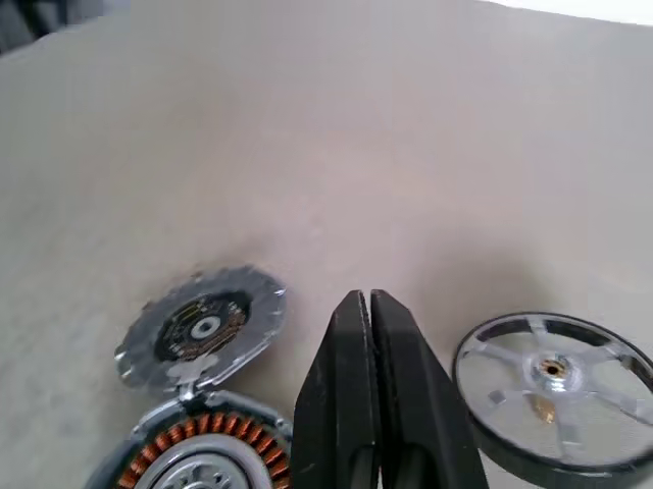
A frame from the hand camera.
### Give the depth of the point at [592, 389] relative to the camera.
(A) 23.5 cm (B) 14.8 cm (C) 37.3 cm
B

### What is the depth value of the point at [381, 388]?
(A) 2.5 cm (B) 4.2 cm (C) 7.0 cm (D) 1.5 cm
C

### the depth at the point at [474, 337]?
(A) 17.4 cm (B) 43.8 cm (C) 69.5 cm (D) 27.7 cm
A

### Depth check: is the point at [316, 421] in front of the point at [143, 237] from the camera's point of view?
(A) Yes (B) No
A

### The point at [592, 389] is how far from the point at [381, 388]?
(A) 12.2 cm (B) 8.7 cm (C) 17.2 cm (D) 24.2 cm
A

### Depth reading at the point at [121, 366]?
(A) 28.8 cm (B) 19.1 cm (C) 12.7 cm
B

